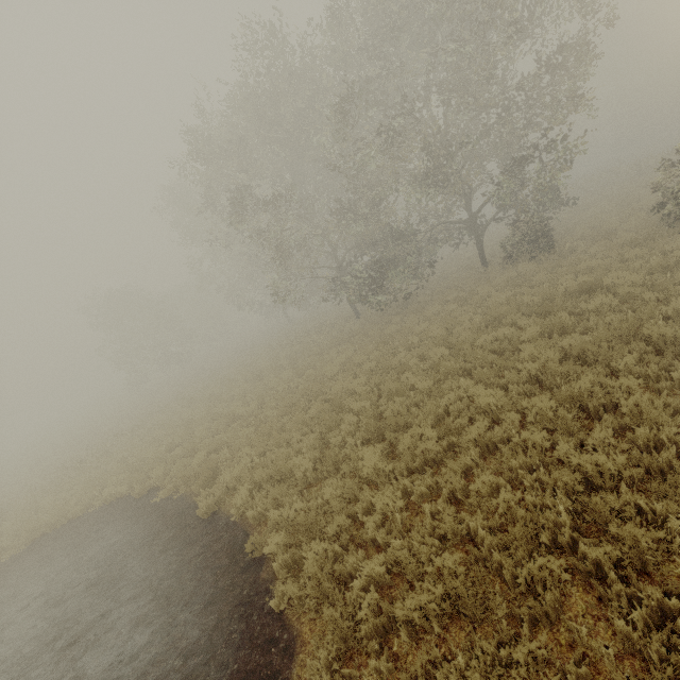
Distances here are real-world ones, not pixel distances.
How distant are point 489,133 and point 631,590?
1885cm

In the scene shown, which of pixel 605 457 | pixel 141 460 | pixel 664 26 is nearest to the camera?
pixel 605 457

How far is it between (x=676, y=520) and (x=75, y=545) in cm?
1461

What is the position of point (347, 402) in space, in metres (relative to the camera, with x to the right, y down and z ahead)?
(0.25, 1.97, 10.77)

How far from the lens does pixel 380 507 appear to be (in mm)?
5773

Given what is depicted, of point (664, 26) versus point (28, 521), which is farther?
point (664, 26)

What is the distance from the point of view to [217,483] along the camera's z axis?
9.26 meters

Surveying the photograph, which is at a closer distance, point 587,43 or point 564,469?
point 564,469

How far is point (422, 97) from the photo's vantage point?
18.2 metres

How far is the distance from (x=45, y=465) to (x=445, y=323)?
90.2 feet

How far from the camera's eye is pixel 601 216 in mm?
19312

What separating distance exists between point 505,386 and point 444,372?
184 cm

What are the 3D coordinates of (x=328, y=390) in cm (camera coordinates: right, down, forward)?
(-41, 186, 1252)

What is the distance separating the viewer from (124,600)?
284 inches

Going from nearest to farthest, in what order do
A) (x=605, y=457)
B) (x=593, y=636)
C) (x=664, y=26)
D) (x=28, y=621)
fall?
(x=593, y=636)
(x=605, y=457)
(x=28, y=621)
(x=664, y=26)

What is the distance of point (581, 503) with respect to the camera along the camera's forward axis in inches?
185

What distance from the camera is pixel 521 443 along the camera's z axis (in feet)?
19.0

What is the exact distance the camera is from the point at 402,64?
14336mm

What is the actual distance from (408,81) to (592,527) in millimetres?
21807

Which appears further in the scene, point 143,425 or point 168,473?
point 143,425

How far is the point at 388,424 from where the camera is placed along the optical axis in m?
8.15

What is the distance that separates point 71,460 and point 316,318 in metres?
20.8
